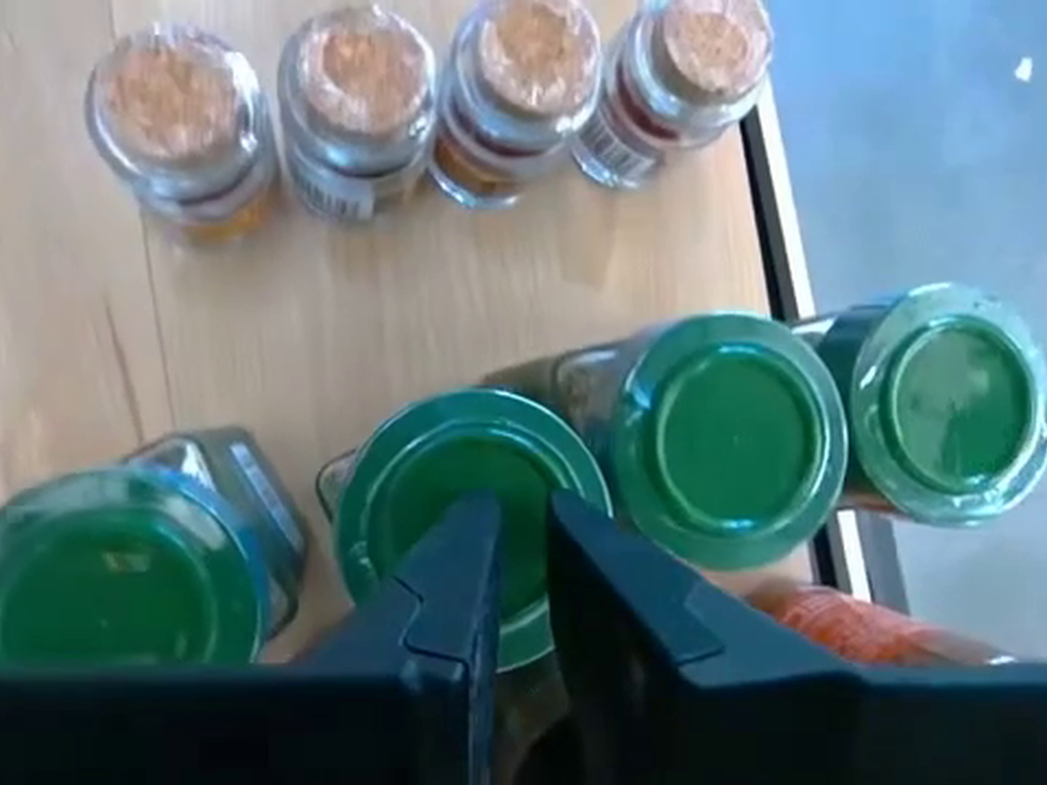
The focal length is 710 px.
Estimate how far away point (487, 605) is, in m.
0.077
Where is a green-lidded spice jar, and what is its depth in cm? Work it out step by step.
Pixel: (930, 352)
Endpoints: (907, 293), (970, 522)
Span in pixels = √((970 − 907)² + (522 − 293)²) = 238 px
True span ≈ 4.3 cm
Distance from the camera = focal length × true span / span in pixels = 710 × 4.3 / 238 = 12.8 cm
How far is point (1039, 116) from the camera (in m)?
0.952
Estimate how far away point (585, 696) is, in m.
0.084
